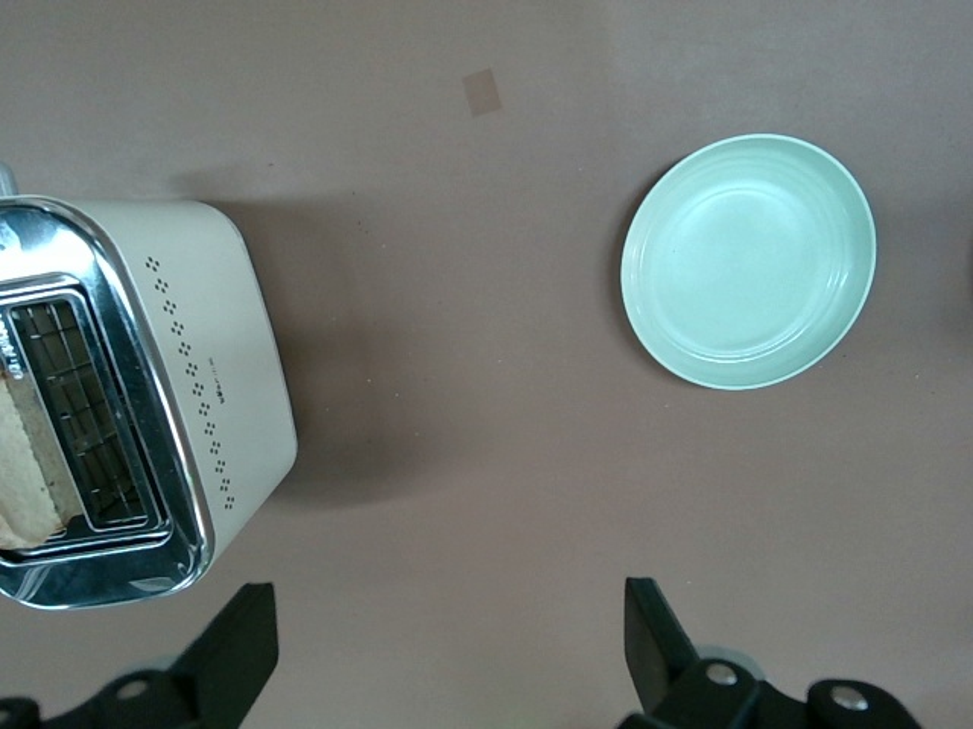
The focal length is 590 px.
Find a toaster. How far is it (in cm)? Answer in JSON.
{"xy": [137, 337], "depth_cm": 32.3}
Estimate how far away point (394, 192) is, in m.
0.472
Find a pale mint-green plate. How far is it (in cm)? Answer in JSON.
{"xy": [748, 258], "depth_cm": 47.6}
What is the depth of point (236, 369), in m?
0.415
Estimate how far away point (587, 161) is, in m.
0.464
